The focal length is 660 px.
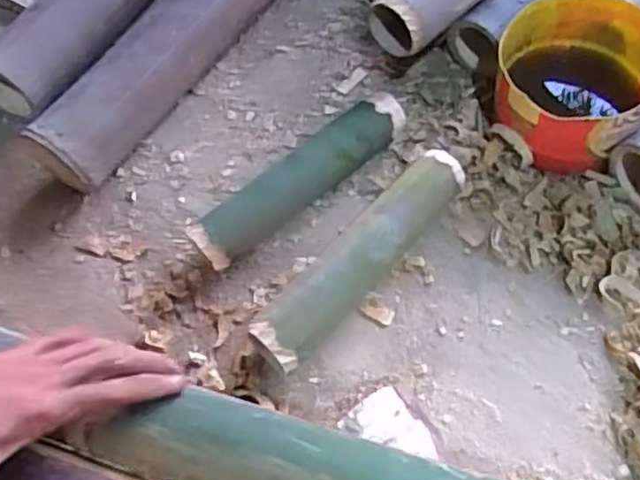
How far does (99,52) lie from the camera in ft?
2.234

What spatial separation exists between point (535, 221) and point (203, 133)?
34.0 centimetres

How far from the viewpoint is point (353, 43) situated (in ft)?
2.332

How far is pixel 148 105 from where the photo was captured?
659 mm

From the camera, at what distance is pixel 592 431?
505 millimetres

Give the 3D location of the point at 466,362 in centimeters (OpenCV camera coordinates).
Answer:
(12.1, 9.8, 54.2)

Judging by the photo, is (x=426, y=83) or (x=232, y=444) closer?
(x=232, y=444)

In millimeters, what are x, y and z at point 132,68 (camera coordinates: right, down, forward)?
(-177, -165, 635)

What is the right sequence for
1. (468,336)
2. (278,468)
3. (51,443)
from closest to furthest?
(278,468), (51,443), (468,336)

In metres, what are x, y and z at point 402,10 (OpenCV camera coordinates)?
(0.074, -0.205, 0.562)

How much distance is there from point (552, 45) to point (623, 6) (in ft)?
0.273

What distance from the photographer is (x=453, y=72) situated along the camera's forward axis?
67.1 centimetres

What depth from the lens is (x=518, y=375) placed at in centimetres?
53.1

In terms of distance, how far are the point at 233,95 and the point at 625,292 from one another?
432 mm

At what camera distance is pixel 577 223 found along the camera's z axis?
0.557 meters

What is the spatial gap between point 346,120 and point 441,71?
0.153 meters

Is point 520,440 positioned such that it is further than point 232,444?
Yes

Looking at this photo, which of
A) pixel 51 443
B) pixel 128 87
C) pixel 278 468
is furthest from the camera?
pixel 128 87

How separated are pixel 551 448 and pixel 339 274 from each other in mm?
207

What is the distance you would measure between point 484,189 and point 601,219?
107mm

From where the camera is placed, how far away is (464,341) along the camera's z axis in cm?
55.0

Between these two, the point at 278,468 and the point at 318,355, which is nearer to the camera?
the point at 278,468

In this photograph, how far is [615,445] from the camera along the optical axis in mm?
499
